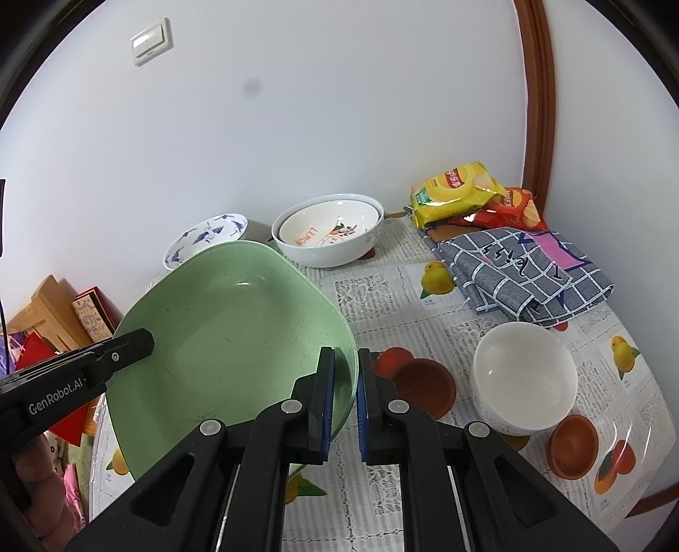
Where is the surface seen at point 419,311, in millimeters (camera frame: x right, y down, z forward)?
(101, 30, 343)

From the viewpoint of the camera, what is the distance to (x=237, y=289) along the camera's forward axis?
164 millimetres

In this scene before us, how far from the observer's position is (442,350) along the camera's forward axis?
293 mm

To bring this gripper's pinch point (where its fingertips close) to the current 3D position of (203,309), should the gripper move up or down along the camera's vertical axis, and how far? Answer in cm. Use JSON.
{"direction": "up", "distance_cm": 2.3}

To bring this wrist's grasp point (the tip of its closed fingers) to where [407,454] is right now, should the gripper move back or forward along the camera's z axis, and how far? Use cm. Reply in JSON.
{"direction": "back", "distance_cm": 7.1}

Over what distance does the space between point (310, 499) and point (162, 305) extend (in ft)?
0.704

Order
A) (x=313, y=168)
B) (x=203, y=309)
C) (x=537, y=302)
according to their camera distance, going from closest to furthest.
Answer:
(x=203, y=309) → (x=537, y=302) → (x=313, y=168)

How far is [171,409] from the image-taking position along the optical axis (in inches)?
4.76

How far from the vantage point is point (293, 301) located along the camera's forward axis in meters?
0.147

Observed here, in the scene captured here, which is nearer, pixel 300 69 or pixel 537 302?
pixel 537 302

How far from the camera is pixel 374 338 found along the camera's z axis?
323 mm

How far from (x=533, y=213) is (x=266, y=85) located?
0.546 metres

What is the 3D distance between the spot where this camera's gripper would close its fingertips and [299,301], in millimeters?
41

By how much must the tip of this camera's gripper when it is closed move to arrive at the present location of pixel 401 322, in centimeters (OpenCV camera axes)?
(7.3, 0.6, 20.7)

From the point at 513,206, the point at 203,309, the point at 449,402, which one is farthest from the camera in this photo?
the point at 513,206

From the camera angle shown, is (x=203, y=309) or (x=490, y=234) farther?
(x=490, y=234)

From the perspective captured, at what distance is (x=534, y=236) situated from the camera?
14.13 inches

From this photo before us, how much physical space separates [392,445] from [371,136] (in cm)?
51.9

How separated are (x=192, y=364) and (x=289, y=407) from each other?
9.8 centimetres

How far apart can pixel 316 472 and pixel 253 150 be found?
0.524 m

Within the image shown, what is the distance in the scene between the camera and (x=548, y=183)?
1.555ft

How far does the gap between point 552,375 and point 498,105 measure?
22.12 inches

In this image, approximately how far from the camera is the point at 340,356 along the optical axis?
11.8cm

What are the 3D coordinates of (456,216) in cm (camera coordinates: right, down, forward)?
(21.5, -14.0, 45.8)

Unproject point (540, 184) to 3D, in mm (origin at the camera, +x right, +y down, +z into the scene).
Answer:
(499, -269, 492)

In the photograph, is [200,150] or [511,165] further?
[511,165]

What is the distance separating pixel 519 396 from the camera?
227mm
